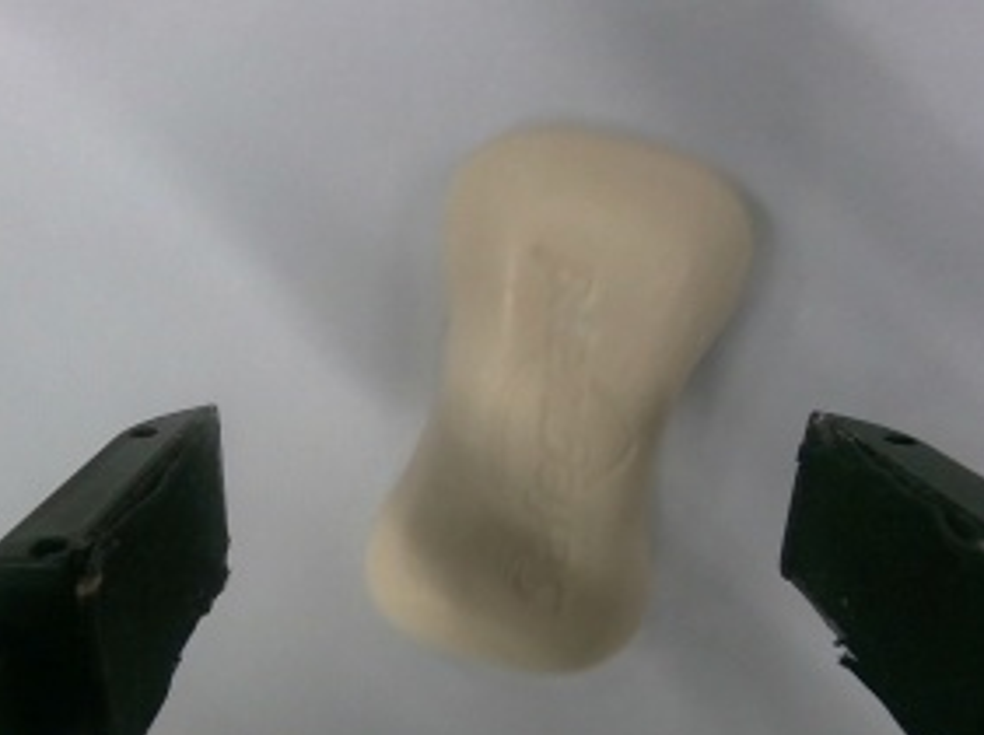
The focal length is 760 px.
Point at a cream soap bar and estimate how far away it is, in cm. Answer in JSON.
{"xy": [565, 397], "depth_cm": 11.7}
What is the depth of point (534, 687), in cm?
16.4
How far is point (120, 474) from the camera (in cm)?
7.9
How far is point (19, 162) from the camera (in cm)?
15.0
